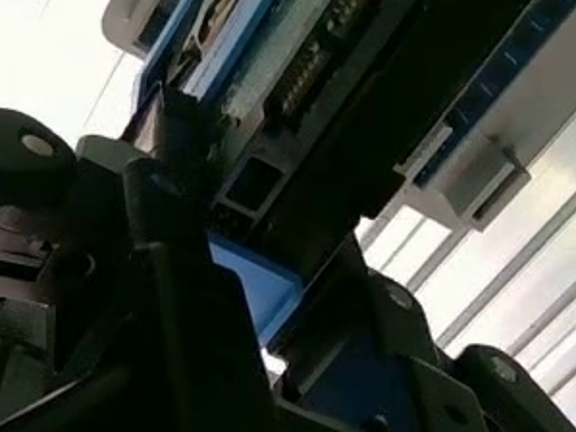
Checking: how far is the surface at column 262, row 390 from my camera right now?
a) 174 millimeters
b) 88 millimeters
b)
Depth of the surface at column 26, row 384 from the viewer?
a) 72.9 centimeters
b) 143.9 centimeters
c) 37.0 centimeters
b)
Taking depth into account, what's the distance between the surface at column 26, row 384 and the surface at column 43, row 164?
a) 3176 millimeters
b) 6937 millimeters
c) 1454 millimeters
c)
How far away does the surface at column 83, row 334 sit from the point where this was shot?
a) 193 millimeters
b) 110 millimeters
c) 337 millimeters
b)
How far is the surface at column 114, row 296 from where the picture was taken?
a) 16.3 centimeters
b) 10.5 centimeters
b)
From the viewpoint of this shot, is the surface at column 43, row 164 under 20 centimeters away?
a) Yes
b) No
a)
